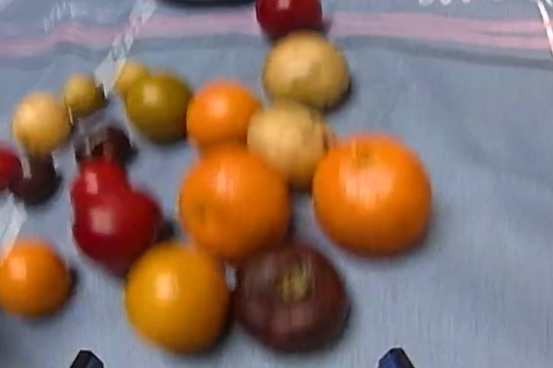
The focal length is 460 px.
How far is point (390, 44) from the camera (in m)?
0.247
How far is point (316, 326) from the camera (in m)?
0.149
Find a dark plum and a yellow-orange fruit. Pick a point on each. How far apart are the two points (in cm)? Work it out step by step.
Dark plum: at (291, 294), depth: about 15.5 cm
Yellow-orange fruit: at (176, 298), depth: about 15.0 cm
Gap across the image: about 3.8 cm
Depth gap = 15.5 - 15.0 = 0.5 cm
Straight-line distance = sqrt(gap across the image^2 + depth gap^2) = sqrt(3.8^2 + 0.5^2) = 3.8 cm
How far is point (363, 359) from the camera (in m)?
0.154
